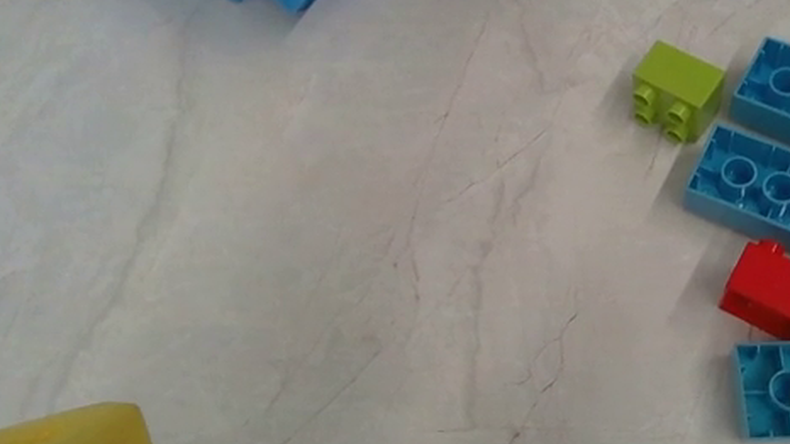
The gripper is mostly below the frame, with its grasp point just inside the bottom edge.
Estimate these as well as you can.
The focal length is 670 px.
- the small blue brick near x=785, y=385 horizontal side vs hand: right
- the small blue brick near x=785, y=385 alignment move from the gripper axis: 10.5 centimeters to the right, 8.8 centimeters down
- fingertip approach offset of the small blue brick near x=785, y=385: 10.6 centimeters
